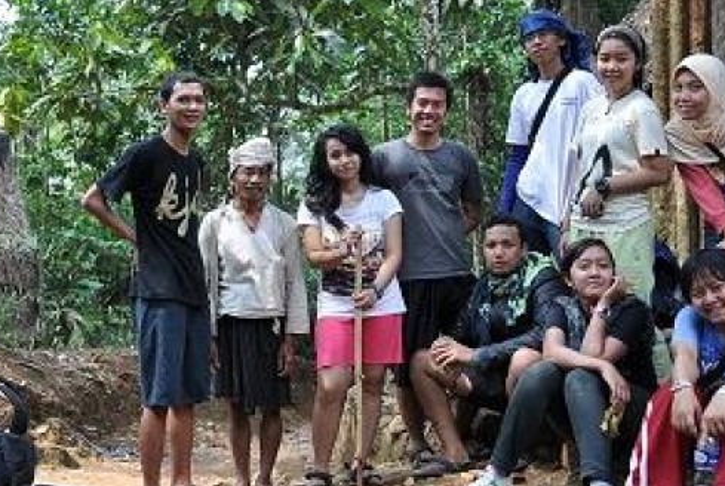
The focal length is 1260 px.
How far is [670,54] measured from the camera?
21.3 ft

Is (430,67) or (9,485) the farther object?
(430,67)

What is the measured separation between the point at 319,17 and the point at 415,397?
5294 millimetres

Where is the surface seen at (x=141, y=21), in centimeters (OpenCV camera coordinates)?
(-199, -200, 1126)

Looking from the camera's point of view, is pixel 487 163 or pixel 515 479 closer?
pixel 515 479

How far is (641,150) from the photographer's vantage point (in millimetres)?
5232

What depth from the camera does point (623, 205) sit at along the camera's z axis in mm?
5337

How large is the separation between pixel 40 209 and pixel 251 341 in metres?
13.8

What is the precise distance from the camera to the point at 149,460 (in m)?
5.87

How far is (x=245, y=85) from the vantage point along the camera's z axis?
37.8 ft

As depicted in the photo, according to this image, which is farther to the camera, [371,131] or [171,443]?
[371,131]

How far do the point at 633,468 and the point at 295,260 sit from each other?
2.05 m

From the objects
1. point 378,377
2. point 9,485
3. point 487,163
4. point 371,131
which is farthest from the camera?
point 371,131

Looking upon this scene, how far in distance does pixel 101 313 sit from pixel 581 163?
13.0m

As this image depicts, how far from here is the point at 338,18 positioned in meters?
10.5

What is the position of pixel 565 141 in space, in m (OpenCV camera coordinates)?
(0.91, -0.46, 5.74)

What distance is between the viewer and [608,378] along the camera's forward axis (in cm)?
497

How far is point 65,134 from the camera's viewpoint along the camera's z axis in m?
10.8

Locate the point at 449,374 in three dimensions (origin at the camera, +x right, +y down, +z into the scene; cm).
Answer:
(39, 59, 574)

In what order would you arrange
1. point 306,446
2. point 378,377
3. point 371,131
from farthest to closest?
point 371,131 > point 306,446 > point 378,377

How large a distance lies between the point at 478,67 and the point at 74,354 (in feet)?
17.9

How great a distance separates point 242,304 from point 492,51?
9.58 meters

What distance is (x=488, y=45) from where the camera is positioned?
1517 cm
